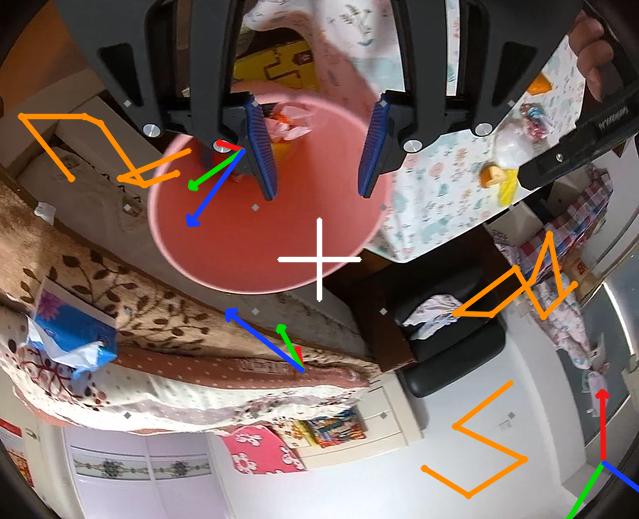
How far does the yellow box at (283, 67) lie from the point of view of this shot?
28.9 cm
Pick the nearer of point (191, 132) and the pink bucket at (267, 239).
Point (191, 132)
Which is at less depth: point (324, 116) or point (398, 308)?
Point (324, 116)
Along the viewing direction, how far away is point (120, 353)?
29.2 cm
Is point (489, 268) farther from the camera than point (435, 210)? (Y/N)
Y
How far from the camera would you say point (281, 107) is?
32.1 cm
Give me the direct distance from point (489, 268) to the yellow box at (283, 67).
130.4 cm
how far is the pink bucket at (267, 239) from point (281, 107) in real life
20.2 cm
